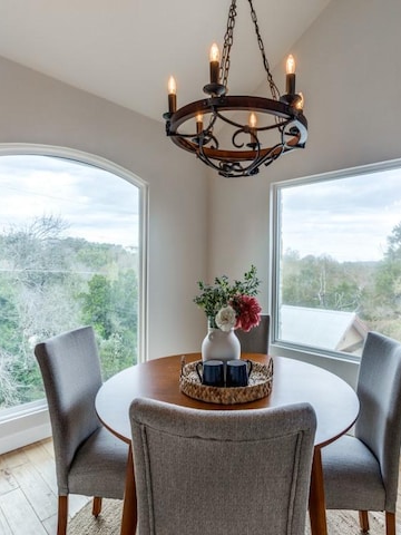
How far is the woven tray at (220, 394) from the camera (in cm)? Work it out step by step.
Edges: (179, 383), (273, 380)
Physical size ≈ 38.2 cm
Size in the image = √((273 - 179)² + (383 - 380)²) = 94 px
Focal length ≈ 350 px
Depth = focal length · physical size / size in the image = 350 · 38.2 / 94 = 142.2 cm
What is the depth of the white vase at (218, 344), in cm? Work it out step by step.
Edges: (201, 345), (240, 345)
Physical size ≈ 18.3 cm
Size in the image = 240 - 201 = 39 px
Depth = focal length · physical size / size in the image = 350 · 18.3 / 39 = 164.2 cm
